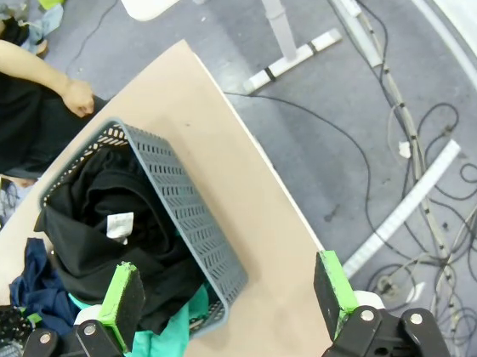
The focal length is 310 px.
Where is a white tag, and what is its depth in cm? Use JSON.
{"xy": [118, 223], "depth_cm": 36.4}
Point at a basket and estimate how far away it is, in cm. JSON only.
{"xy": [211, 250], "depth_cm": 39.2}
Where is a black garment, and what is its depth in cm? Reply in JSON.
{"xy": [110, 184], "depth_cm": 35.8}
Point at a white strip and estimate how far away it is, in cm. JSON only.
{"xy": [409, 203], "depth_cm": 113.7}
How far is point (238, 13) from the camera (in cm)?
134.8
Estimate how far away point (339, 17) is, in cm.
120.2
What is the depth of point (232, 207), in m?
0.465
